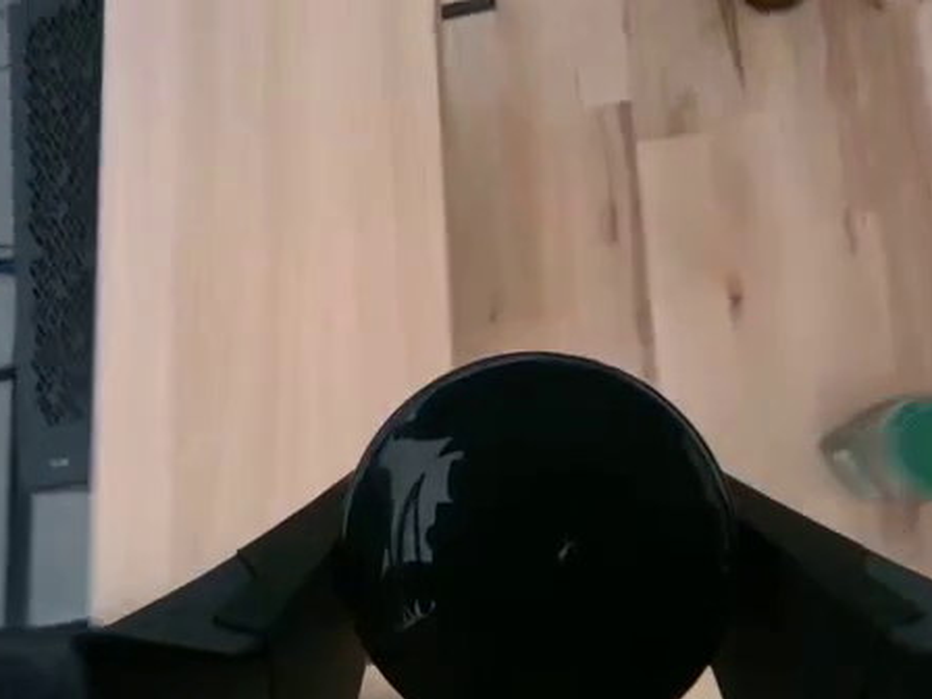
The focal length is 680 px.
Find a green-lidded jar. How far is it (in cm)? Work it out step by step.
Position in the image: (916, 450)
Edge pixels: (911, 396), (911, 500)
Size in pixels = 500 - 396 = 104 px
True size ≈ 4.5 cm
Distance = focal length × true size / size in pixels = 680 × 4.5 / 104 = 29.4 cm
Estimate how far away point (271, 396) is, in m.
0.32
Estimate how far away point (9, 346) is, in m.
1.48
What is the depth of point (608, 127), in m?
0.45
